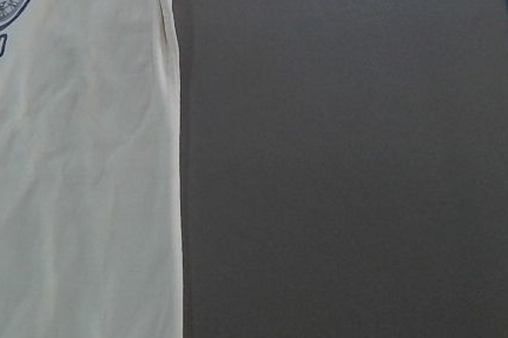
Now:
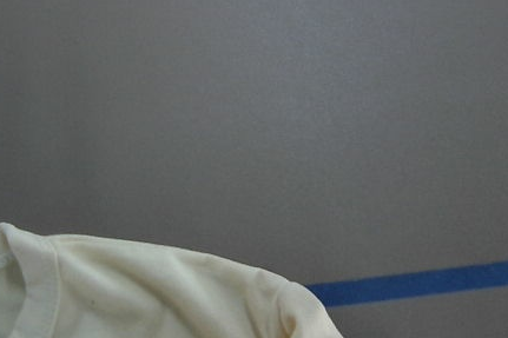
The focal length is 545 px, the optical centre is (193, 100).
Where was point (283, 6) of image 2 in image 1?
out of view
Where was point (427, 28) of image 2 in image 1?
out of view
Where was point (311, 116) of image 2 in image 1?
out of view
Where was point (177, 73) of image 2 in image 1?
out of view
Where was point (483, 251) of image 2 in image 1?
out of view
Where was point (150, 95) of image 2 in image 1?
out of view
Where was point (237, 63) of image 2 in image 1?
out of view
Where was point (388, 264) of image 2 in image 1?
out of view
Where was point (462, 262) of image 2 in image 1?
out of view
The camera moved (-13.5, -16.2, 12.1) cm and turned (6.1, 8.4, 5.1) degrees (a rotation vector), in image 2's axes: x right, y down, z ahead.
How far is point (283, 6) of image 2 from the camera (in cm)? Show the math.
Match in image 1: out of view, so can't triangulate
Estimated depth: about 29.4 cm
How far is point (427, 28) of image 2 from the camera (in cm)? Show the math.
Match in image 1: out of view, so can't triangulate
Estimated depth: about 28.5 cm
